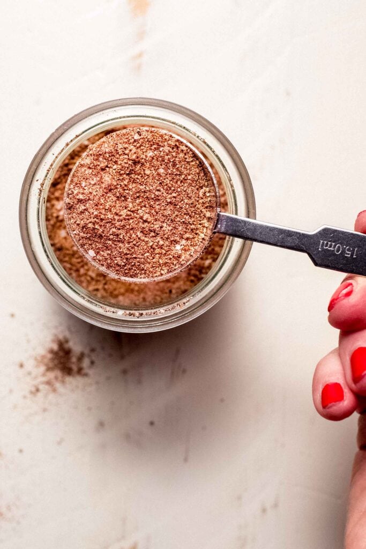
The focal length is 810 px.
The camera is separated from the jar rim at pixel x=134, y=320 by 23.4 centimeters.
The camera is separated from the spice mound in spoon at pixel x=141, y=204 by 21.9 centimeters.
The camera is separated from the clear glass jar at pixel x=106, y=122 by 23.5 centimeters.
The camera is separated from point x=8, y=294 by 25.7 centimeters.
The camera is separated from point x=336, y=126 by 26.1 centimeters.
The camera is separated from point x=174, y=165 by 22.1 centimeters.
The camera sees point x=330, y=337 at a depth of 26.1 centimeters.
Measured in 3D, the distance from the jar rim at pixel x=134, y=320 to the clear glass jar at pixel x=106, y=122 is 5.8 centimeters.
